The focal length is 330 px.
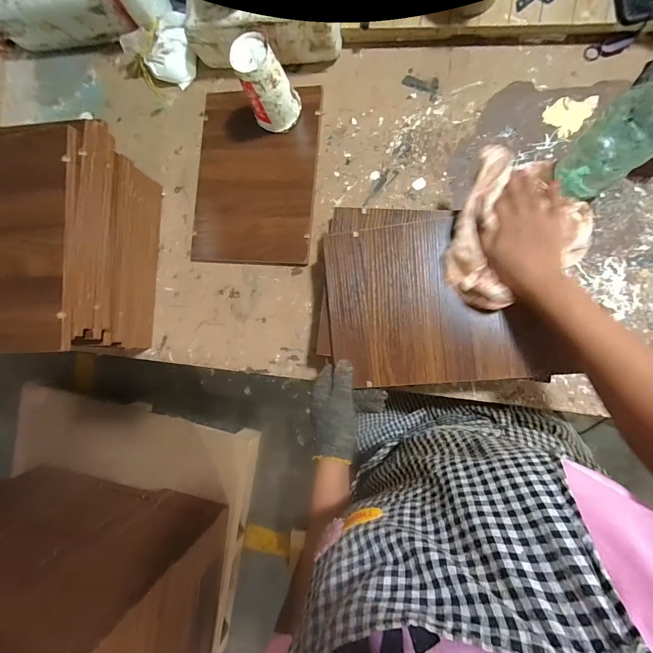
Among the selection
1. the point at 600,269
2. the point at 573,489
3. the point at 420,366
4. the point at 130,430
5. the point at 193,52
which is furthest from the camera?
the point at 130,430

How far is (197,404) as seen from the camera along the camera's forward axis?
1.52 m

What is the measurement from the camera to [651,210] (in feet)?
1.66

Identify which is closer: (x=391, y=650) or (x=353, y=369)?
(x=391, y=650)

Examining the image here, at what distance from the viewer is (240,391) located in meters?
1.51

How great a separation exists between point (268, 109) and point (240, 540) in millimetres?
1668

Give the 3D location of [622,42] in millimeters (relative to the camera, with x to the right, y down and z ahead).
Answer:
(462, -443, 511)

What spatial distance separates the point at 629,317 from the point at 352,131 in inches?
21.43

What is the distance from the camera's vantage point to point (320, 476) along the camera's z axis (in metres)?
0.43

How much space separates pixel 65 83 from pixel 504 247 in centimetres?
92.4

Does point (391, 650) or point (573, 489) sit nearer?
point (391, 650)

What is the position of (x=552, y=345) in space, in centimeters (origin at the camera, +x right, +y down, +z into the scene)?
(30.0, 2.6, 43.5)

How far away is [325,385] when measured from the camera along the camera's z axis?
1.538ft

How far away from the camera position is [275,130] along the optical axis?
0.60 metres

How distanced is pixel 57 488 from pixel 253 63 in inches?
61.51

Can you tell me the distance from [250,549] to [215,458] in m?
0.56

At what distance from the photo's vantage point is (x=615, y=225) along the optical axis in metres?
0.51

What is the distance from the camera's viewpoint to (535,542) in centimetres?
20.2

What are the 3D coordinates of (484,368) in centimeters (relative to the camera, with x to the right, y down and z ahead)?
(21.6, 5.7, 44.7)

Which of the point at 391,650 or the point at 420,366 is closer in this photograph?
the point at 391,650

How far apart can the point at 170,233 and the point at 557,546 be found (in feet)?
2.30

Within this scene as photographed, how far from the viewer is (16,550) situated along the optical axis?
1.11m

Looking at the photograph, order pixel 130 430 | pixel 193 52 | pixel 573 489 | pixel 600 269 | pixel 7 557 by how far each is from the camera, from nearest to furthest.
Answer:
pixel 573 489 < pixel 600 269 < pixel 193 52 < pixel 7 557 < pixel 130 430
